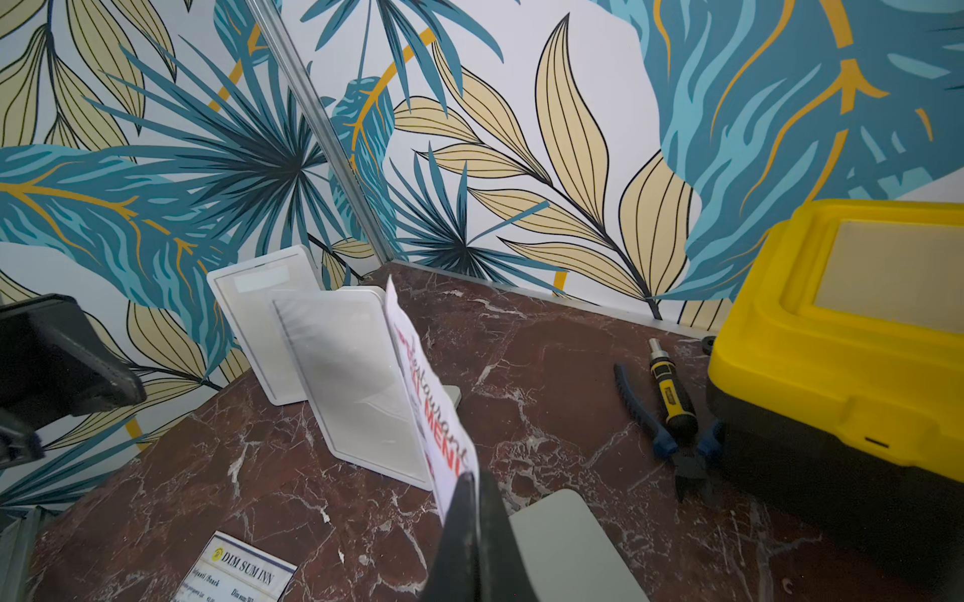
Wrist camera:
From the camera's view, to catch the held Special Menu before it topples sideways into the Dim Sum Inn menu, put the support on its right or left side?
Left.

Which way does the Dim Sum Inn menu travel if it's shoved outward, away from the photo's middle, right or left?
Left.

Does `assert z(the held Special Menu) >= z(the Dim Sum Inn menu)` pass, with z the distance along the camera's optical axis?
No.

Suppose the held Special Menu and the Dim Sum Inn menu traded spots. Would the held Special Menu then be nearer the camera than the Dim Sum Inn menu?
No.

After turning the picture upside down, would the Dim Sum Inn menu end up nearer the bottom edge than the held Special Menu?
No.

